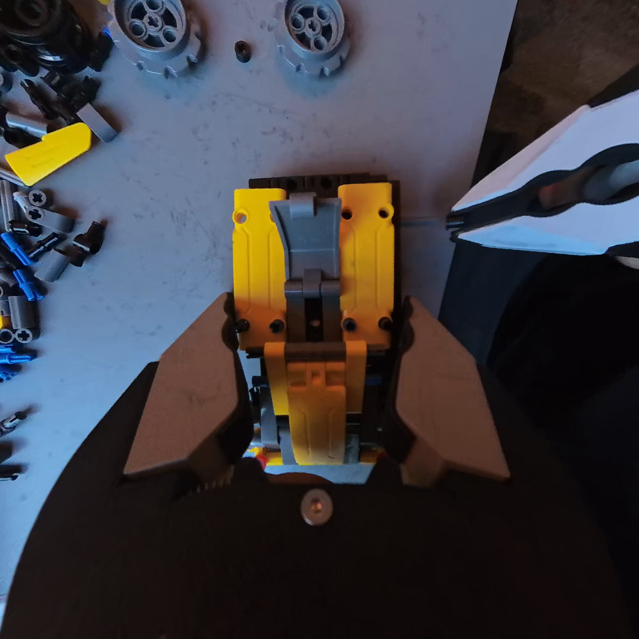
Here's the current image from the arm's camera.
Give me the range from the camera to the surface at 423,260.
About 0.167 m.
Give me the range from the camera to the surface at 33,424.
About 0.141 m.
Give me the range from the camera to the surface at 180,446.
About 0.064 m.
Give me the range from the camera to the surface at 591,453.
About 0.191 m.
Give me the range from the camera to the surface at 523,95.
About 0.867 m.
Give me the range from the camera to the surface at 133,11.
About 0.122 m.
